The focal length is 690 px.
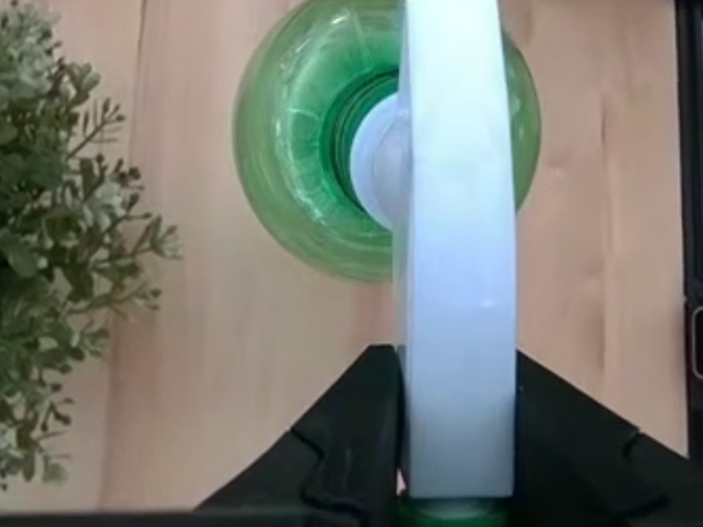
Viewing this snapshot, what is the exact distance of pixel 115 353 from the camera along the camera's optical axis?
348 mm

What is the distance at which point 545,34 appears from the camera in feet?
1.39

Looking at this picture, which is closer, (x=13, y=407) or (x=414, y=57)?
(x=414, y=57)

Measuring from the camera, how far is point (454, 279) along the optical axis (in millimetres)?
88

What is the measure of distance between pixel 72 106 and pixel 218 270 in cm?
12.9

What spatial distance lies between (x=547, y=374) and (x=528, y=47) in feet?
1.22

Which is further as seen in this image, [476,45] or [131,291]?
[131,291]

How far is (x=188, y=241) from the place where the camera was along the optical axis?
363 millimetres

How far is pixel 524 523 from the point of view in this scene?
0.08 meters

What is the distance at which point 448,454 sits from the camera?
3.34 inches

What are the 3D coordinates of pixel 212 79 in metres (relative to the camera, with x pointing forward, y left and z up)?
(0.377, 0.075, 0.101)

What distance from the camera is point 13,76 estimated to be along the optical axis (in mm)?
201

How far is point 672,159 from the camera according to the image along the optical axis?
432 mm

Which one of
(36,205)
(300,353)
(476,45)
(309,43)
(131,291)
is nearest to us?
(476,45)

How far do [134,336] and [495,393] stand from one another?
294 millimetres

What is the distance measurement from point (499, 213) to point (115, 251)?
0.586 feet

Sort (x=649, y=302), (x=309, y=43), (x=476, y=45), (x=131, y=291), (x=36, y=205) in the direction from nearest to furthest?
(x=476, y=45), (x=309, y=43), (x=36, y=205), (x=131, y=291), (x=649, y=302)

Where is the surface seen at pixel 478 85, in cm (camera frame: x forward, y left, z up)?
(9.2, -1.7, 2.4)

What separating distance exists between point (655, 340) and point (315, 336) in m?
0.21

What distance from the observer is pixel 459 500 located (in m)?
0.09

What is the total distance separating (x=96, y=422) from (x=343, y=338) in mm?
131

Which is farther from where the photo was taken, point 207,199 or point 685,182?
point 685,182

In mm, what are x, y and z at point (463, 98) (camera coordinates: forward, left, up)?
(92, -15, 22)
